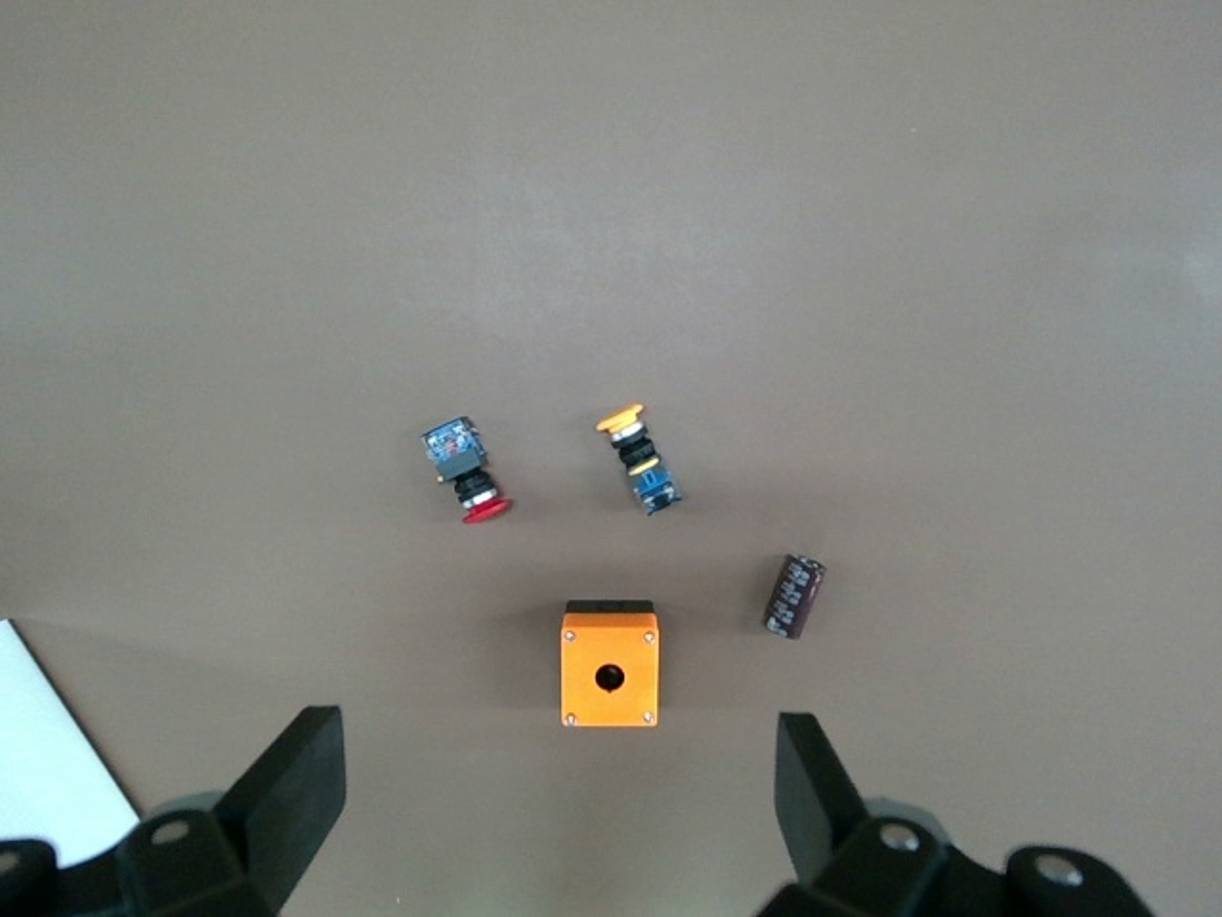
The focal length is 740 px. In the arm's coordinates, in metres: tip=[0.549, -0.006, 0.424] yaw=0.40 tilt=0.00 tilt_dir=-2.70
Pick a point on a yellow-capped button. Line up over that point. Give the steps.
Yellow-capped button: at (642, 459)
Where the gripper would land: (598, 474)
Gap right in the picture ≈ 0.034 m
Gap up in the picture ≈ 0.015 m
Picture right, in the arm's axes = (cos(yaw), sin(yaw)) = (cos(0.40), sin(0.40)) = (0.921, 0.389)
Picture up, in the arm's axes = (-sin(yaw), cos(yaw)) = (-0.389, 0.921)
Move = gap right × picture right + gap up × picture up = 0.034 × (0.921, 0.389) + 0.015 × (-0.389, 0.921) = (0.025, 0.027) m
Target = tip + move = (0.549, -0.006) + (0.025, 0.027) = (0.574, 0.021) m
Length of the move = √(0.025² + 0.027²) = 0.037 m
Lined up before the move (within 0.02 m)? 0.037 ≥ 0.02, so no
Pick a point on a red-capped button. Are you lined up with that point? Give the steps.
Red-capped button: at (464, 470)
Where the gripper would land: (598, 474)
Gap right in the picture ≈ -0.100 m
Gap up in the picture ≈ 0.008 m
Picture right, in the arm's axes = (cos(yaw), sin(yaw)) = (cos(0.40), sin(0.40)) = (0.921, 0.389)
Picture up, in the arm's axes = (-sin(yaw), cos(yaw)) = (-0.389, 0.921)
Move = gap right × picture right + gap up × picture up = -0.100 × (0.921, 0.389) + 0.008 × (-0.389, 0.921) = (-0.095, -0.032) m
Target = tip + move = (0.549, -0.006) + (-0.095, -0.032) = (0.454, -0.038) m
Length of the move = √((-0.095)² + (-0.032)²) = 0.100 m
Lined up (within 0.02 m)? 0.100 ≥ 0.02, so no
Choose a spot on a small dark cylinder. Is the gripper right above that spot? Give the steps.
Small dark cylinder: at (797, 595)
Where the gripper would land: (598, 474)
Gap right in the picture ≈ 0.156 m
Gap up in the picture ≈ -0.094 m
Picture right, in the arm's axes = (cos(yaw), sin(yaw)) = (cos(0.40), sin(0.40)) = (0.921, 0.389)
Picture up, in the arm's axes = (-sin(yaw), cos(yaw)) = (-0.389, 0.921)
Move = gap right × picture right + gap up × picture up = 0.156 × (0.921, 0.389) + (-0.094) × (-0.389, 0.921) = (0.180, -0.026) m
Target = tip + move = (0.549, -0.006) + (0.180, -0.026) = (0.729, -0.032) m
Length of the move = √(0.180² + (-0.026)²) = 0.182 m
Lined up (within 0.02 m)? 0.182 ≥ 0.02, so no
